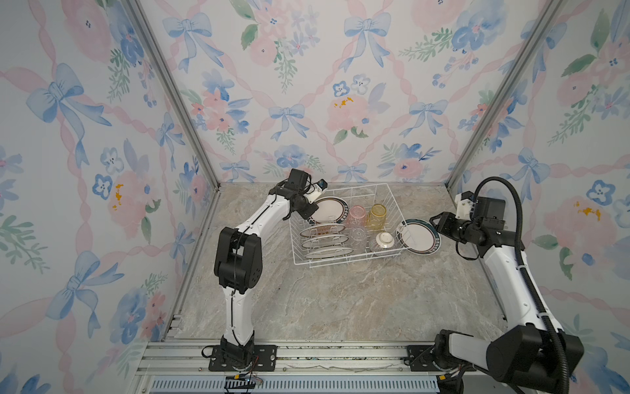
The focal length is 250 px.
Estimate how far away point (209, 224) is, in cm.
110.4
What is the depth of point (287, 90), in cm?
91.4
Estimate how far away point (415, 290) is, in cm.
89.7
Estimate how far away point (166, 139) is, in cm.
87.8
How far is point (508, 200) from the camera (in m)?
0.897
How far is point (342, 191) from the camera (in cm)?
119.5
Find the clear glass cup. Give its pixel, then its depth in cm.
(304, 279), 92.1 cm
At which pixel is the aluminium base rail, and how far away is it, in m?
(371, 361), 0.762 m
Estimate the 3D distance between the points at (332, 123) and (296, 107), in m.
0.164
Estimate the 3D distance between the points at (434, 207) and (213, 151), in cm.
105.4
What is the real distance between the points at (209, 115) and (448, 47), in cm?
89.4
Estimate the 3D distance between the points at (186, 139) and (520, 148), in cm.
124.8
